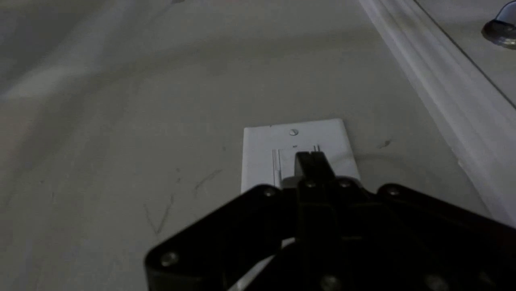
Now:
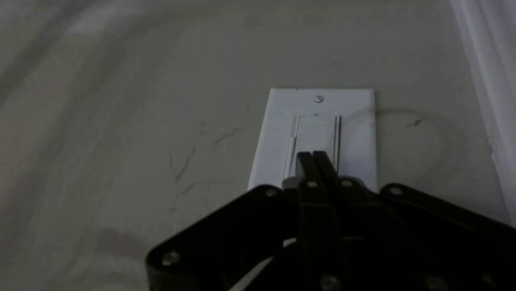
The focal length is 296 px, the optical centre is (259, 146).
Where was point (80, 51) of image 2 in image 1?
[25, 114]
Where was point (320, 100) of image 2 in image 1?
[295, 133]
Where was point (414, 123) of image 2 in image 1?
[385, 144]
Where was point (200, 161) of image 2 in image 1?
[182, 209]
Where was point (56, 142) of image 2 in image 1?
[0, 214]
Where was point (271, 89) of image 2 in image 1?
[245, 129]
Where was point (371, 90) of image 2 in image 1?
[339, 120]
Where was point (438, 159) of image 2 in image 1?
[415, 172]
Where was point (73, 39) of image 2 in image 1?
[15, 103]
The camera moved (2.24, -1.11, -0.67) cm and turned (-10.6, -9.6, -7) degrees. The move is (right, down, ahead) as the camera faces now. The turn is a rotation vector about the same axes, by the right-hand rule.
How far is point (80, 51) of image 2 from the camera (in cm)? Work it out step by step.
Same point in image 1: (25, 114)
Lens distortion: small
Without the rotation = (25, 114) rotated by (10.6, 9.6, 7) degrees = (97, 39)
Parallax in x = 97 - 80 = 17 px
Pixels from centre = 97 - 259 = -162 px
Depth = (focal length * move right - pixels from centre * move ahead) / parallax = (296 * 2.24 - (-162) * (-0.67)) / 17 = (663.04 - 108.54) / 17 = 554.5 / 17 = 32.6 cm
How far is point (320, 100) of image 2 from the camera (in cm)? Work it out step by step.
Same point in image 1: (295, 133)
Lens distortion: small
Without the rotation = (295, 133) rotated by (10.6, 9.6, 7) degrees = (353, 84)
Parallax in x = 353 - 320 = 33 px
Pixels from centre = 353 - 259 = 94 px
Depth = (focal length * move right - pixels from centre * move ahead) / parallax = (296 * 2.24 - 94 * (-0.67)) / 33 = (663.04 - (-62.98)) / 33 = 726.02 / 33 = 22.0 cm
